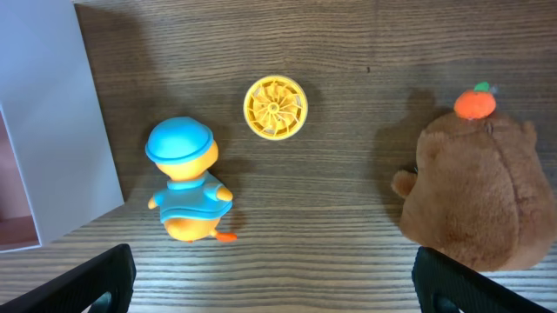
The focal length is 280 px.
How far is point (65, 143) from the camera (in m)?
0.221
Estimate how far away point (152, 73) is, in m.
0.255
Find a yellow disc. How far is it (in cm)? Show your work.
Position in the image: (275, 103)
Opposite edges: (244, 107), (307, 107)
Apparent span = 307 − 244 = 63 px
Physical span ≈ 5.1 cm
Distance = focal length × physical span / apparent span = 280 × 5.1 / 63 = 22.7 cm
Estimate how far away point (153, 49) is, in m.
0.252
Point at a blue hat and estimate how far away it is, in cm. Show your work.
Position in the image: (180, 137)
Opposite edges: (148, 140), (212, 140)
Apparent span = 212 − 148 = 64 px
Physical span ≈ 5.0 cm
Distance = focal length × physical span / apparent span = 280 × 5.0 / 64 = 21.9 cm
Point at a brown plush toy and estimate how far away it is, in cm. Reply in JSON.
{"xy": [479, 211], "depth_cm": 17.3}
